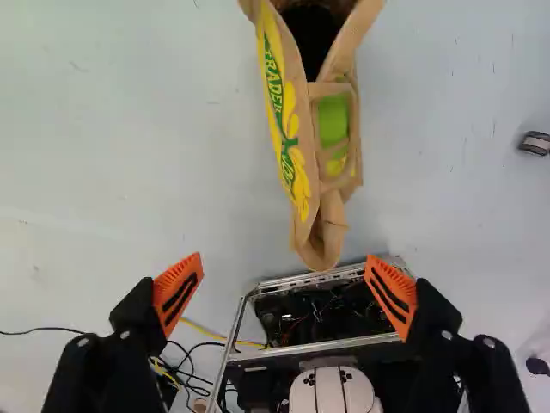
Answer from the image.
distance camera pixel (x=510, y=277)
Give it in mm. 752
i need the depth for pixel (x=390, y=349)
Give it in mm. 446
Which of pixel (x=124, y=259) and pixel (x=474, y=215) is at the greater distance from the camera? pixel (x=124, y=259)
Using depth, how far is pixel (x=95, y=285) from pixel (x=117, y=183)? Give it in mm. 535
Please tell me the depth of pixel (x=117, y=183) as seen from the camera. Give it in mm. 666
Which is closer: pixel (x=95, y=285), pixel (x=430, y=52)? pixel (x=430, y=52)
Quick check: how far is pixel (x=390, y=349) from pixel (x=510, y=277)? Give it in mm. 693
Let me check the distance from pixel (x=474, y=215) to pixel (x=124, y=259). Give it in mm. 1267
